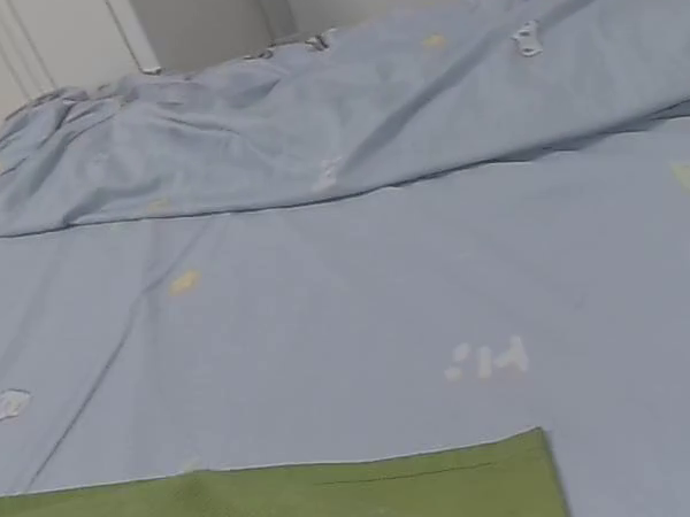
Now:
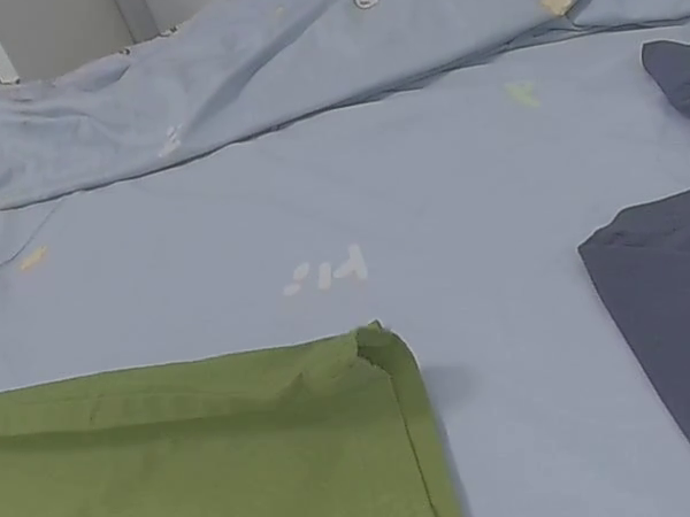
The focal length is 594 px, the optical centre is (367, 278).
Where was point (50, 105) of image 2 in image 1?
[199, 116]
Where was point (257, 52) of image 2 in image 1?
[415, 91]
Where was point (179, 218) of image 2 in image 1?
[336, 265]
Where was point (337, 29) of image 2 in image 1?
[499, 77]
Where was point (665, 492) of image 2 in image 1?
out of view
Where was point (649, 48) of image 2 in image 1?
out of view
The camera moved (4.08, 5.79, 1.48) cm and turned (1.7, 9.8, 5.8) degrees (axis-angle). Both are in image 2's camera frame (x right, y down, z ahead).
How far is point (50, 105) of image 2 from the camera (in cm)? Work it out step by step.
In image 1: (199, 116)
Lens distortion: too large to triangulate
Estimated depth ≈ 63.7 cm
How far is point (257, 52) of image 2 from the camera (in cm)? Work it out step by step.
In image 1: (415, 91)
Lens distortion: too large to triangulate
Estimated depth ≈ 56.6 cm
